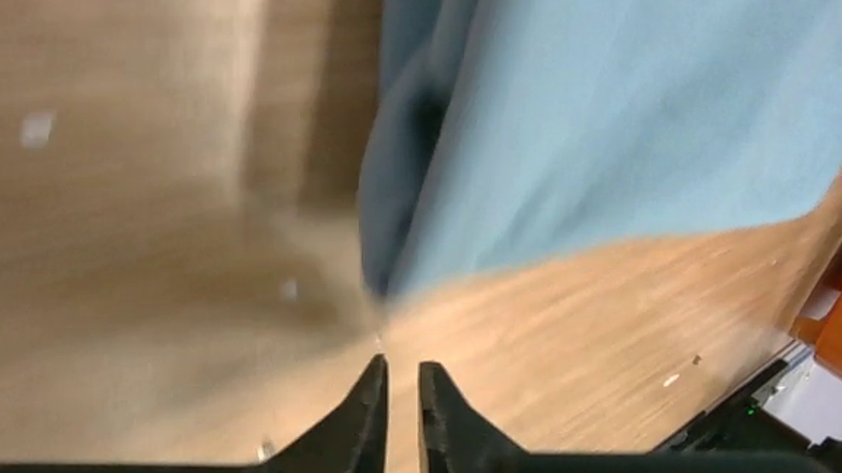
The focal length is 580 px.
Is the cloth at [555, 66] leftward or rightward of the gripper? Right.
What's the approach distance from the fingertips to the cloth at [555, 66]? About 2.4 cm.
